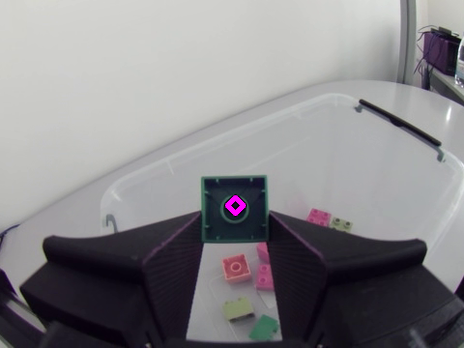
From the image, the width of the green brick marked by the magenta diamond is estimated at 31 millimeters.
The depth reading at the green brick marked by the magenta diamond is 103 millimeters.
